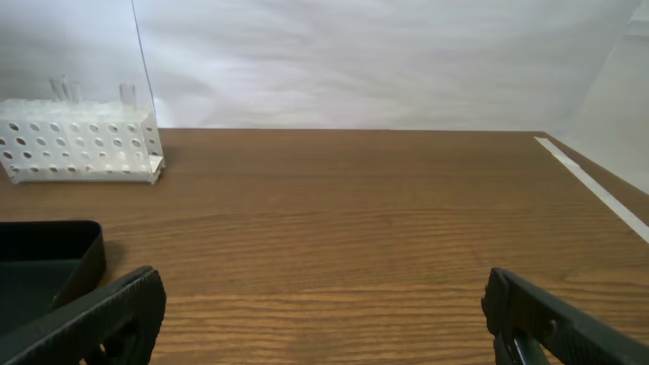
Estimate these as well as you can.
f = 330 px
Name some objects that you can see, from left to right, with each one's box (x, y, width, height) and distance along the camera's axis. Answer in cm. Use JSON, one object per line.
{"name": "black plastic bin", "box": [0, 221, 105, 115], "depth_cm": 31.9}
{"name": "white test tube rack", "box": [0, 78, 164, 106], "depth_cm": 41.1}
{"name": "clear test tube", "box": [50, 78, 16, 23], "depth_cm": 54.0}
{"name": "clear test tube", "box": [68, 81, 14, 23], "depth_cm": 55.0}

